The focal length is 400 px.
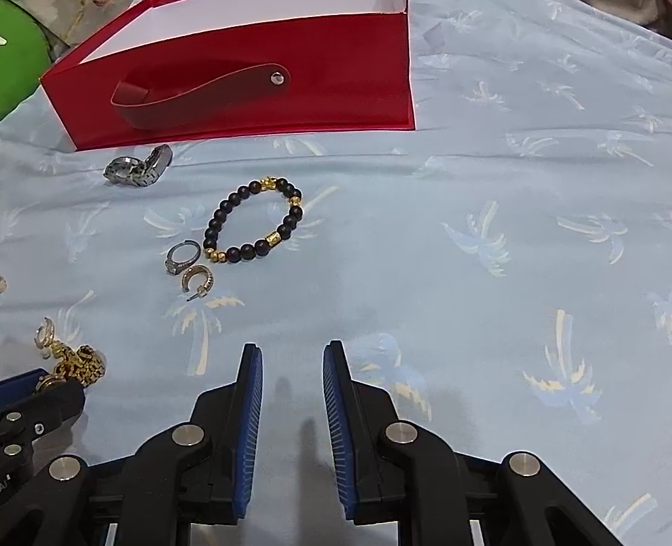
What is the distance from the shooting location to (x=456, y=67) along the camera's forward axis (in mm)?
352

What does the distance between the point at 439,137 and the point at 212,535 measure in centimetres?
27.8

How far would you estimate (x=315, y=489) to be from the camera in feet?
0.468

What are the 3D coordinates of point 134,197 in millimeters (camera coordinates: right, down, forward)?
(-147, -55, 267)

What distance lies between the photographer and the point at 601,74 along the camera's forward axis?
34.3 centimetres

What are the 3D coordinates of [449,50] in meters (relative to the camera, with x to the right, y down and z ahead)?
(0.127, -0.234, 0.374)

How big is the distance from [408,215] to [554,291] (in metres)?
0.093

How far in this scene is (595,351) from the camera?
0.542 feet

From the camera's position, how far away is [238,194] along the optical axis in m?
0.250

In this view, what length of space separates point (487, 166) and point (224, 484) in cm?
24.7

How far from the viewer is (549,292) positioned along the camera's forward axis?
18.9 centimetres

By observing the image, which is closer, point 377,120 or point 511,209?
point 511,209

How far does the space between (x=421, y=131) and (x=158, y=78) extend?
20.7 centimetres

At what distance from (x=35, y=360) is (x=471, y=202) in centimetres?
27.7

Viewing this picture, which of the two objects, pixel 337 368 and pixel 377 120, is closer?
pixel 337 368

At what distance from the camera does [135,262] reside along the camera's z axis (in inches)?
8.97

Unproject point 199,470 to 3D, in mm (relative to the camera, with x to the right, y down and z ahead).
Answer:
(-26, 39, 70)

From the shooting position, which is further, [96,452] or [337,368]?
[96,452]

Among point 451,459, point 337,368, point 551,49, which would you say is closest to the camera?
point 451,459

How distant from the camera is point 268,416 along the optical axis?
0.163 meters

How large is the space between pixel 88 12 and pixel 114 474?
2.510 feet

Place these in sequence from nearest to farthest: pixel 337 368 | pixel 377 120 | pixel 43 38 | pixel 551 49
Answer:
1. pixel 337 368
2. pixel 377 120
3. pixel 551 49
4. pixel 43 38

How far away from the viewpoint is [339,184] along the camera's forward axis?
0.826 feet
